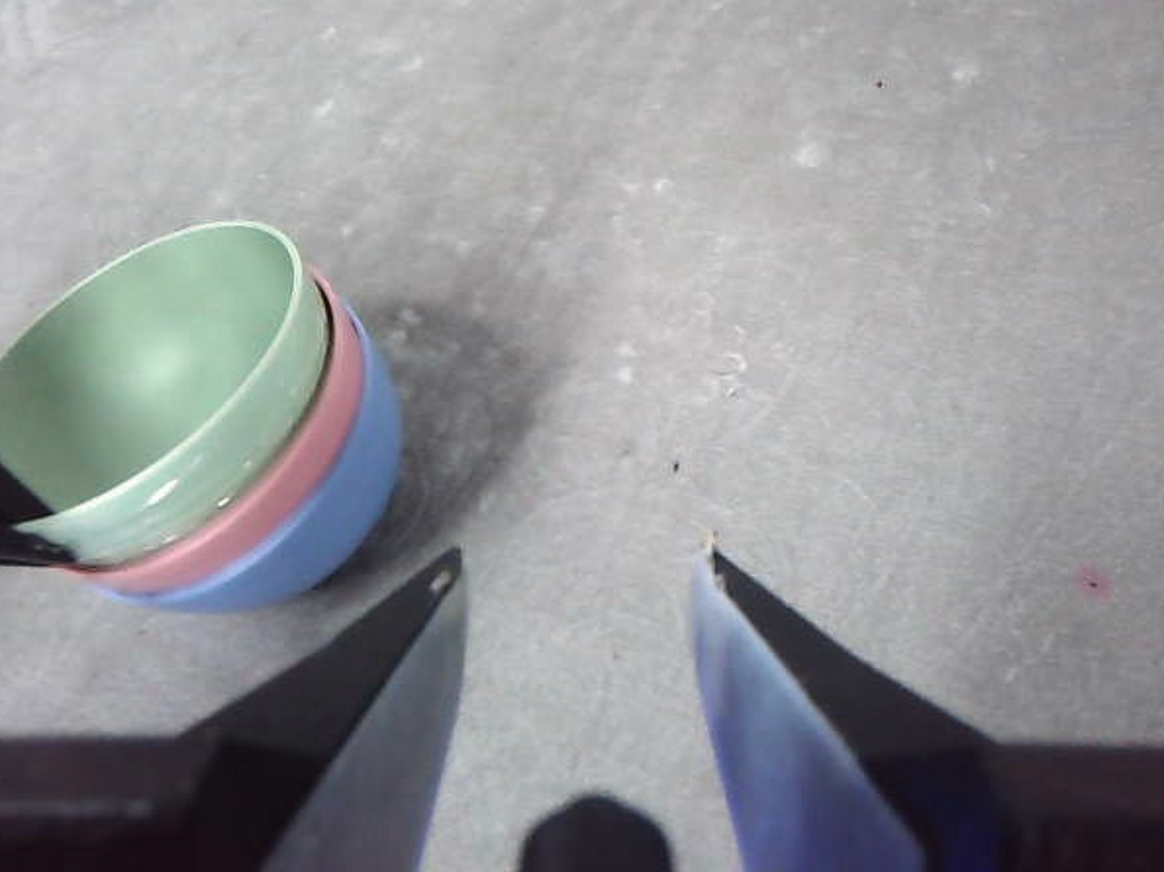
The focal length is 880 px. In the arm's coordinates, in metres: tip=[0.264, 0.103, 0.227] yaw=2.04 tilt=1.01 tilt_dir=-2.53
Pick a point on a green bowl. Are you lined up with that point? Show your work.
Green bowl: at (145, 400)
Spot straight below the gripper: (715, 835)
Error right in the image: about -0.223 m
Error up in the image: about 0.166 m
Image right, in the arm's axes = (cos(yaw), sin(yaw)) = (cos(2.04), sin(2.04)) = (-0.452, 0.892)
Image up, in the arm's axes = (-sin(yaw), cos(yaw)) = (-0.892, -0.452)
Move = error right * image right + error up * image up = -0.223 * (-0.452, 0.892) + 0.166 * (-0.892, -0.452) = (-0.047, -0.274) m
Goal = tip + move = (0.264, 0.103) + (-0.047, -0.274) = (0.217, -0.171) m
Distance to move = sqrt((-0.047)^2 + (-0.274)^2) = 0.278 m
Lined up (within 0.02 m)? 0.278 >= 0.02, so no
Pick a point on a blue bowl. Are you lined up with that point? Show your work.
Blue bowl: at (328, 528)
Spot straight below the gripper: (715, 835)
Error right in the image: about -0.122 m
Error up in the image: about 0.090 m
Image right, in the arm's axes = (cos(yaw), sin(yaw)) = (cos(2.04), sin(2.04)) = (-0.452, 0.892)
Image up, in the arm's axes = (-sin(yaw), cos(yaw)) = (-0.892, -0.452)
Move = error right * image right + error up * image up = -0.122 * (-0.452, 0.892) + 0.090 * (-0.892, -0.452) = (-0.025, -0.150) m
Goal = tip + move = (0.264, 0.103) + (-0.025, -0.150) = (0.239, -0.047) m
Distance to move = sqrt((-0.025)^2 + (-0.150)^2) = 0.152 m
Lined up (within 0.02 m)? 0.152 >= 0.02, so no
